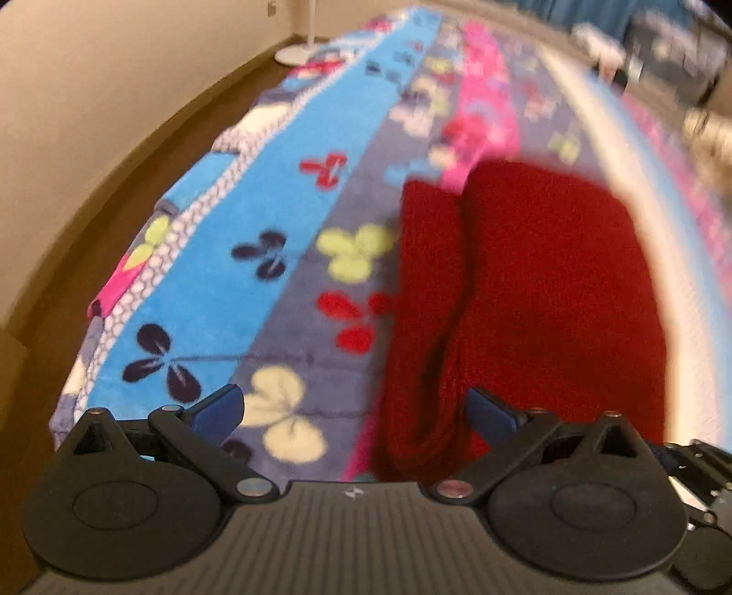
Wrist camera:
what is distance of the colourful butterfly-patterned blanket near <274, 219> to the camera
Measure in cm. 30.7 cm
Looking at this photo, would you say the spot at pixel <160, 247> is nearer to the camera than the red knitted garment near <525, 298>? no
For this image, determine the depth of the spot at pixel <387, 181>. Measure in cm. 35.7 cm
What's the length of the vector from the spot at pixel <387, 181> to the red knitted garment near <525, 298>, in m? 0.222 m
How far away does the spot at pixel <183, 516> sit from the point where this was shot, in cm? 4.7 cm
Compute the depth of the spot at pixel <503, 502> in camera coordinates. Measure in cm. 5.3 cm
